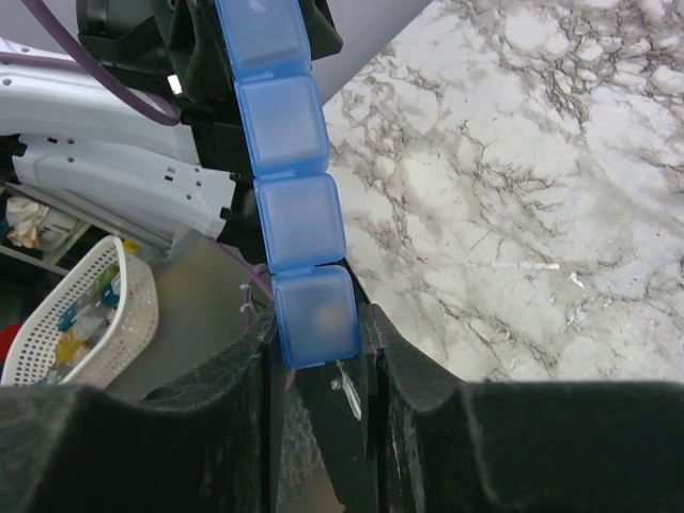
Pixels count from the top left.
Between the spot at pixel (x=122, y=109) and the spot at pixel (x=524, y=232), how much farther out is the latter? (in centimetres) about 9.9 cm
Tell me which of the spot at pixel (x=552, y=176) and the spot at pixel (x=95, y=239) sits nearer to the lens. the spot at pixel (x=552, y=176)
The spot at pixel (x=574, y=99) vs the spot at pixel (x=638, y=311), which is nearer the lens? the spot at pixel (x=638, y=311)
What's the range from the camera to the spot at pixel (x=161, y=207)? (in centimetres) about 43.6 cm
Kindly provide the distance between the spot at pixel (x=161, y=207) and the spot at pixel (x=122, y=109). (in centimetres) about 13.7 cm
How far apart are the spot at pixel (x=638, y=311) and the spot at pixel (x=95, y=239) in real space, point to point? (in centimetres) about 254.2 cm
